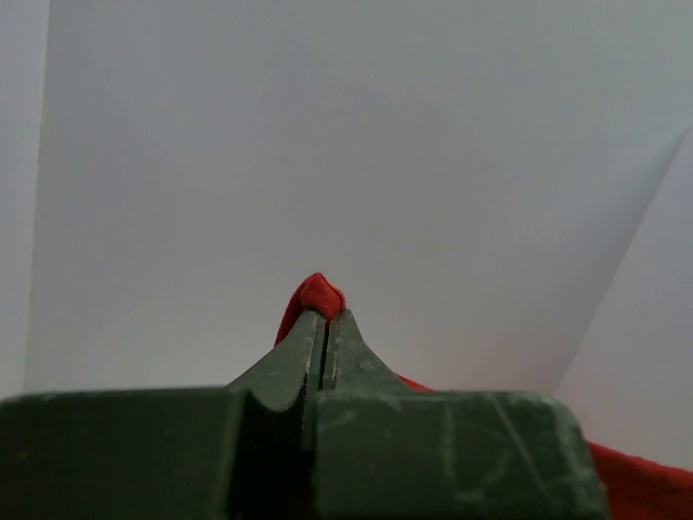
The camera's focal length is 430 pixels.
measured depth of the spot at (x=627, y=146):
86.6 centimetres
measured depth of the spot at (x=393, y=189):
78.0 centimetres
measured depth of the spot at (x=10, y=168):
55.1 centimetres
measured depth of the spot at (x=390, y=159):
75.6 centimetres
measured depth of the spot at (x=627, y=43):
77.9 centimetres
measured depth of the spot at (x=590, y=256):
95.8 centimetres
